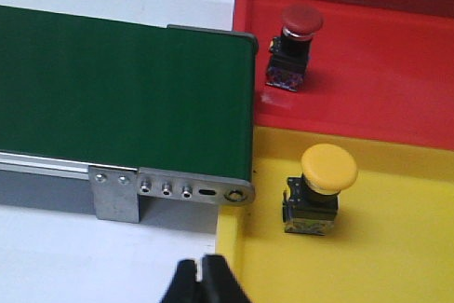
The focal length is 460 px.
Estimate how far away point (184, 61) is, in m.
0.370
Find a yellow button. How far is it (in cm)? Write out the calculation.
Location: (328, 167)
Edge pixels: (302, 167), (356, 167)
Size in pixels = 356 − 302 = 54 px
Actual size ≈ 3.6 cm
Depth = focal length × actual size ÷ size in pixels = 460 × 3.6 ÷ 54 = 30.7 cm
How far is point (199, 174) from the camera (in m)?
0.305
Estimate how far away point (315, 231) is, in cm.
35.7
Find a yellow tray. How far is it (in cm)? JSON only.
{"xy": [384, 300], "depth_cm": 33.5}
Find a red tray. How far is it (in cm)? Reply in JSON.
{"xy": [403, 67], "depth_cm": 48.8}
